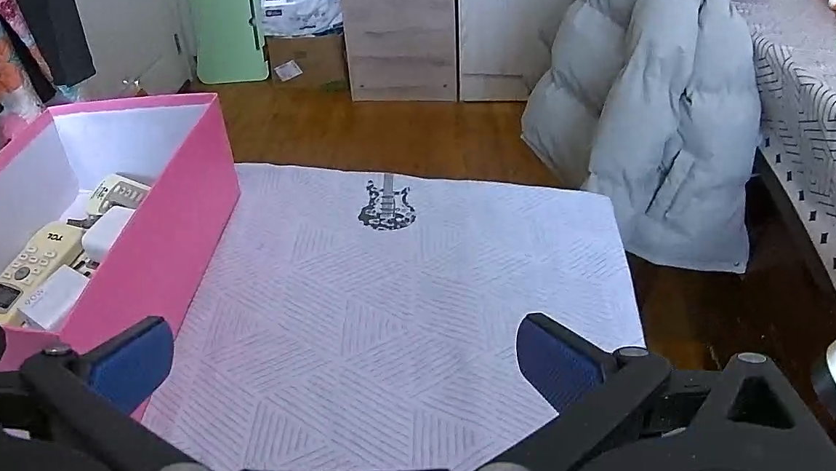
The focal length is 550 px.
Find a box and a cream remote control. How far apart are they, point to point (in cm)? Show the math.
Box: pixel (312, 62), depth: about 235.6 cm
Cream remote control: pixel (57, 244), depth: about 44.7 cm
Difference across the image: about 66.6 cm
Depth difference = 235.6 - 44.7 = 190.9 cm
Straight-line distance = sqrt(difference across the image^2 + depth difference^2) = sqrt(66.6^2 + 190.9^2) = 202.2 cm
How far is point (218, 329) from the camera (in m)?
0.399
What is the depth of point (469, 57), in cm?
207.6
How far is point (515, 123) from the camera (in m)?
2.044
